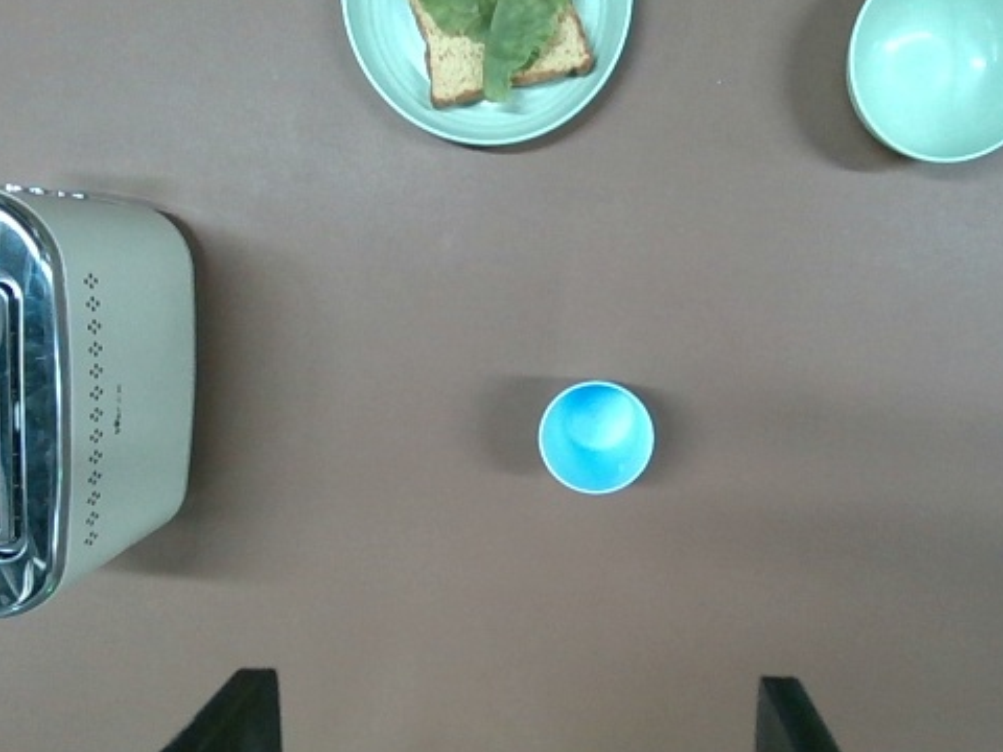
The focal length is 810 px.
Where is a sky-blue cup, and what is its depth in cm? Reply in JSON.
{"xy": [594, 437], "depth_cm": 62.2}
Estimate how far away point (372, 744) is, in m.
0.685
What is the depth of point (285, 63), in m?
0.583
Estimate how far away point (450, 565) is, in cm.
65.4
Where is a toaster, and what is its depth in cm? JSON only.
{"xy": [42, 299], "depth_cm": 44.1}
